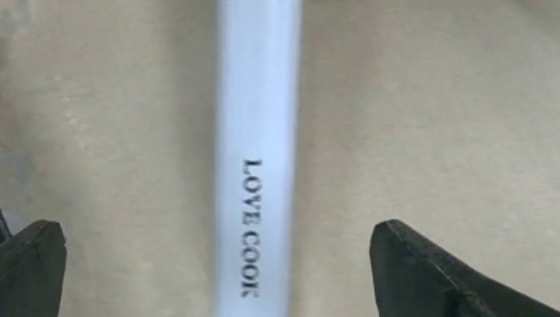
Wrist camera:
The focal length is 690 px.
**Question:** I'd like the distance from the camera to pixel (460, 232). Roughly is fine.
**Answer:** 218 mm

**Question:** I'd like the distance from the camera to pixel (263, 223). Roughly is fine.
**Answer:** 193 mm

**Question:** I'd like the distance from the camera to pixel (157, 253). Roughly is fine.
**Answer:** 227 mm

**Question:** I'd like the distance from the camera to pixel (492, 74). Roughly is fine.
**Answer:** 218 mm

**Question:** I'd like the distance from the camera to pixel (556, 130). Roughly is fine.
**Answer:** 216 mm

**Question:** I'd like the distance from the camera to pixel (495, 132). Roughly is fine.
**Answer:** 218 mm

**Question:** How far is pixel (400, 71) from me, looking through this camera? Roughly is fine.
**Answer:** 220 mm

